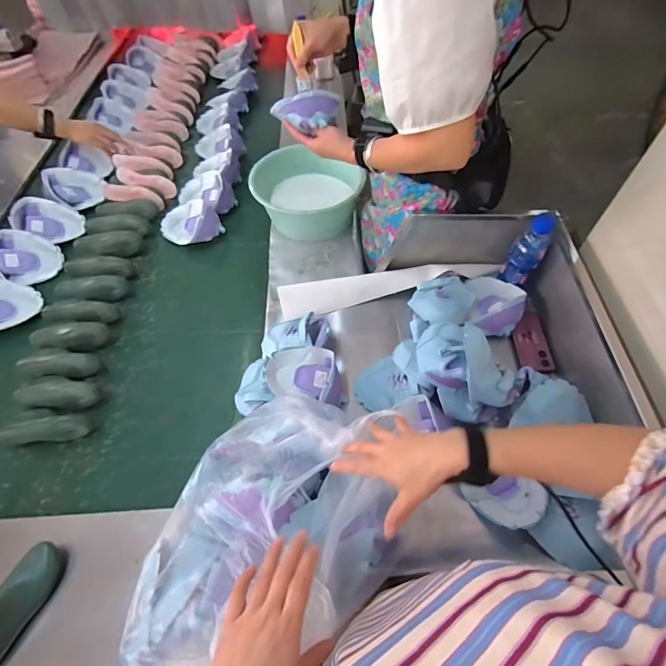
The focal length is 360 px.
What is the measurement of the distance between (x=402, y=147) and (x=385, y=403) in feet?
1.545

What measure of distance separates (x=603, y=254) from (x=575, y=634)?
75.0 centimetres

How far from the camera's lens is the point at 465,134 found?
597 millimetres

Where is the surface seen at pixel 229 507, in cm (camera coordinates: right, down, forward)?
(-13.0, 22.3, 45.2)

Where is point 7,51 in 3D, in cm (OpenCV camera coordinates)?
(-124.2, -107.6, 160.4)

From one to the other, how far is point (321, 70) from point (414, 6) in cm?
128.6

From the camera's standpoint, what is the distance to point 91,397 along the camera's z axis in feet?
2.606

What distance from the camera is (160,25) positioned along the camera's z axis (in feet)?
6.065

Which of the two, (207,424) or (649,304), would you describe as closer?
(649,304)

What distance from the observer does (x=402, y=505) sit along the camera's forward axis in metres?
0.372

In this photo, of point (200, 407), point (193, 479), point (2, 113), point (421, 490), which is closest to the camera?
point (421, 490)

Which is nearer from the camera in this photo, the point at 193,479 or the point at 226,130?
the point at 193,479

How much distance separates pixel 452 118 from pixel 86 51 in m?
1.973

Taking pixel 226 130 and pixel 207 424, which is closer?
pixel 207 424

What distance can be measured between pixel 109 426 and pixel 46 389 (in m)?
0.138

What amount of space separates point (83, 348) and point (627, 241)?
1.213 m

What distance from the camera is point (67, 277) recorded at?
1018 millimetres

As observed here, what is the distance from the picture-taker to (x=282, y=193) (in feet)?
3.563

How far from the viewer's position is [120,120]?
1467 millimetres

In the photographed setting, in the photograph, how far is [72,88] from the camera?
1.604m

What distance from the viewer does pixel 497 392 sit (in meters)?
0.604

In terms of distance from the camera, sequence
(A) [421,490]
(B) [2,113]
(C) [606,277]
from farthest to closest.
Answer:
(B) [2,113]
(C) [606,277]
(A) [421,490]

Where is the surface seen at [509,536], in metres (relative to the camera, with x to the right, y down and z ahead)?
(0.304, 0.351, 0.566)
